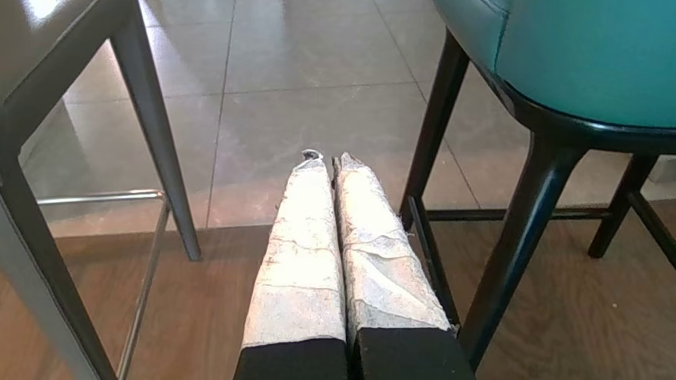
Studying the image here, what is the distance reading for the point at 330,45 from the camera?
173.9cm

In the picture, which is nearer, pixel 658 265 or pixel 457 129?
pixel 658 265

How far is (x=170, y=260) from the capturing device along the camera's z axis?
97.2 centimetres

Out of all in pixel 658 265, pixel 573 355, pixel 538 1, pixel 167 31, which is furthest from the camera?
pixel 167 31

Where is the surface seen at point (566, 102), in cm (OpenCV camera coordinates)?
(17.1, -6.5, 38.7)

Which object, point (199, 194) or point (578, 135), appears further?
point (199, 194)

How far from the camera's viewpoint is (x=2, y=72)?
1.235 feet

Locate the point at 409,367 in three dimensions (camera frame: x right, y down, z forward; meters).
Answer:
(0.011, 0.027, 0.074)

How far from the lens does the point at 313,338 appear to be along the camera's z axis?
0.251ft

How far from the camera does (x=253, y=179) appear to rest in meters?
1.167

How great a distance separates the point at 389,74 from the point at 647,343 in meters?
1.013

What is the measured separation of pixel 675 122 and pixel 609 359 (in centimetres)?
60.5

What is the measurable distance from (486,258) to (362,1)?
141.5 cm

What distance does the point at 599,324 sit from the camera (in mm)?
889

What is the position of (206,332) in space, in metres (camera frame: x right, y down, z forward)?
(-0.235, 0.255, 0.847)

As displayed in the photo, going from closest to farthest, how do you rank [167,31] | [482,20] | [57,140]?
[482,20], [57,140], [167,31]

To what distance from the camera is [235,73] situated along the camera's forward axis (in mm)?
1580

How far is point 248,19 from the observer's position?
1918mm

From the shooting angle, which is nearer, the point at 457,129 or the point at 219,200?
the point at 219,200

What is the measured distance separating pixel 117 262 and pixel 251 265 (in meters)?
0.277

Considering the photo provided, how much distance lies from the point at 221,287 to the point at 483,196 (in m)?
0.616

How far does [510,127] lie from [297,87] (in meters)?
0.620

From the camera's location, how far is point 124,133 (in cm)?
129.8
